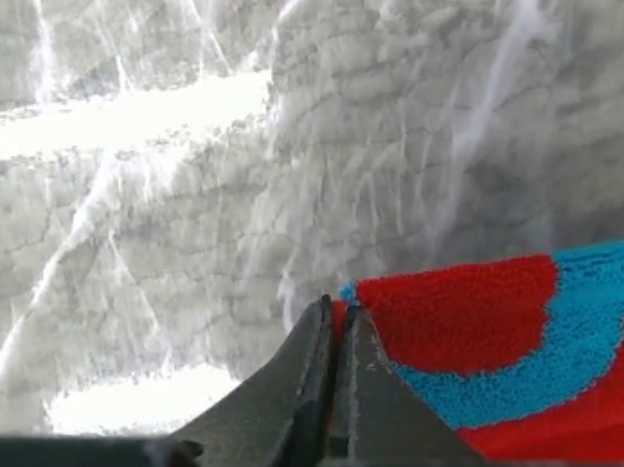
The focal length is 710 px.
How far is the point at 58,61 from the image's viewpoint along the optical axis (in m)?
0.18

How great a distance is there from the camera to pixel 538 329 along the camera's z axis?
0.604ft

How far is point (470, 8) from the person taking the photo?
17.7cm

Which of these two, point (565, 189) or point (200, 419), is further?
point (565, 189)

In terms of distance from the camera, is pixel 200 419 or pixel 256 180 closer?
pixel 200 419

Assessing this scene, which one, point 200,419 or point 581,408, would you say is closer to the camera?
point 200,419

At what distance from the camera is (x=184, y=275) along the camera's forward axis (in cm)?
19.0

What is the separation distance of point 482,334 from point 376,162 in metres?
0.05

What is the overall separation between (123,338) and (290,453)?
0.414 feet

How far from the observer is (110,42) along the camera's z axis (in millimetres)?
180

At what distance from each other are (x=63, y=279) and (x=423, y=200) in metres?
0.10

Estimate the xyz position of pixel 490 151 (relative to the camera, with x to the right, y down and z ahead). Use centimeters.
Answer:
(4.7, -2.2, 18.3)

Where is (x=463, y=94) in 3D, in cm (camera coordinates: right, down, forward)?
(3.9, -3.6, 18.1)

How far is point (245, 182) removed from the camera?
0.19m

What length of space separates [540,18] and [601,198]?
5.0cm

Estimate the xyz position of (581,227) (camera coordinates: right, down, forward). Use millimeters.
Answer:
(74, -2, 186)

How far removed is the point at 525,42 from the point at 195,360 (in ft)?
0.40

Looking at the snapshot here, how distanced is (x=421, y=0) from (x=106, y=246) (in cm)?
10.3

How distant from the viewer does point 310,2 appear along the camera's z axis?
0.582ft

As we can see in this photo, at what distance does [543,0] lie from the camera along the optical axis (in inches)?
6.94

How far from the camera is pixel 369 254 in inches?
7.42
